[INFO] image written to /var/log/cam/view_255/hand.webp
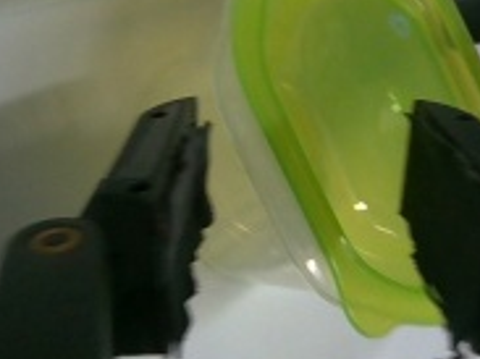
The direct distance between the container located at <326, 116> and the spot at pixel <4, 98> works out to 3.1 in.
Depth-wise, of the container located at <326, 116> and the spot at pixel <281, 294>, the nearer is the container located at <326, 116>.
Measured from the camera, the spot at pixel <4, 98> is 5.4 in away.
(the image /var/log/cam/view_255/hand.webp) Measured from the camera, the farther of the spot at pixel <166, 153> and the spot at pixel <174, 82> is the spot at pixel <174, 82>.
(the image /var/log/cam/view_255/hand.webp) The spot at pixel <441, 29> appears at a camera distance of 6.3 in.
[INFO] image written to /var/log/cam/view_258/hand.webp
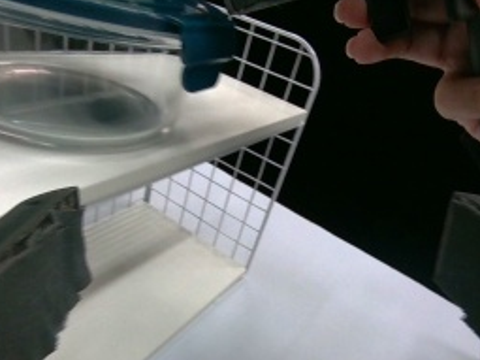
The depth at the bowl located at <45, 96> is 6.8 in.
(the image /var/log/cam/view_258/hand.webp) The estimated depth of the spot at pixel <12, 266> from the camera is 2.5 in.
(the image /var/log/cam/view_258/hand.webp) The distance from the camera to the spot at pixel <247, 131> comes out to 11.0 in.
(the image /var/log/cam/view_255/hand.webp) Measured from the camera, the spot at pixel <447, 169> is 3.4 in away.
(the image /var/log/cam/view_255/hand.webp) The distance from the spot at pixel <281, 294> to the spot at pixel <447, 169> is 4.0 in.
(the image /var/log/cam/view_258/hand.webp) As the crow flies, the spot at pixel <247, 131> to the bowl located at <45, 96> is 5.5 in.
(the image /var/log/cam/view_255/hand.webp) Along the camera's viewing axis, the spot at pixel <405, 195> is 4.0 in out.
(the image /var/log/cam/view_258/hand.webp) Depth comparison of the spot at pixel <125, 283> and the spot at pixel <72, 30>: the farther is the spot at pixel <125, 283>.
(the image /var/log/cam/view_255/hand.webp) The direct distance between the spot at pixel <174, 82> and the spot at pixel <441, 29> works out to 3.2 in.
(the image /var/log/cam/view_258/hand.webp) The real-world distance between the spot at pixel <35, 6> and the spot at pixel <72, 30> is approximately 0.6 in.
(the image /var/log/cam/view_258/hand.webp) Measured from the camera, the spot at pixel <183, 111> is 10.8 in away.
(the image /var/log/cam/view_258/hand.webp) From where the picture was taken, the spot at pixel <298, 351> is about 15.1 in away.
